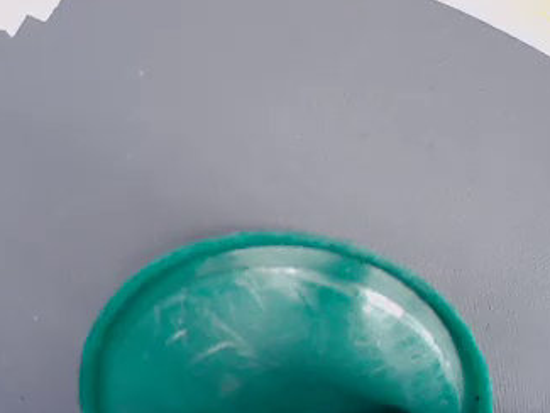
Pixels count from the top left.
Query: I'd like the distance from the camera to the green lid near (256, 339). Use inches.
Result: 3.4 inches
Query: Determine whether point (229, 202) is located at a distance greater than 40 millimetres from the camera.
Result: Yes
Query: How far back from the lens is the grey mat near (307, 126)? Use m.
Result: 0.090 metres
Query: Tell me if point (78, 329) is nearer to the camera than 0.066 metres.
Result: No
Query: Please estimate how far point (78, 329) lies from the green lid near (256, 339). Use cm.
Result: 4.2 centimetres
